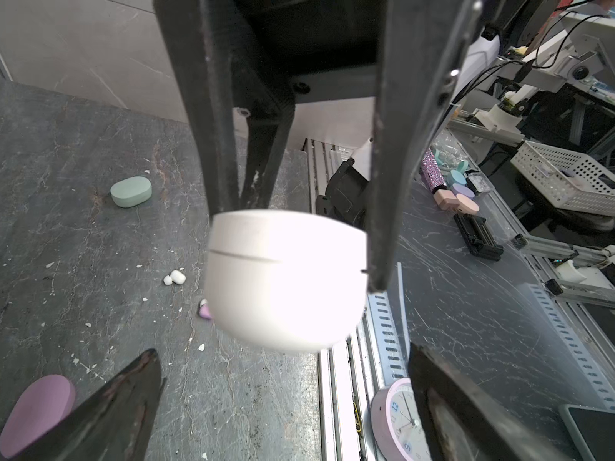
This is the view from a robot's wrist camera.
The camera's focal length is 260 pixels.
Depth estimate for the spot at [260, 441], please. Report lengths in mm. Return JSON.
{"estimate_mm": 284}
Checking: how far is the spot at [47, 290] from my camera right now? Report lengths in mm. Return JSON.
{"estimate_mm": 300}
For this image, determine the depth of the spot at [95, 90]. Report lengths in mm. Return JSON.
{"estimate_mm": 574}
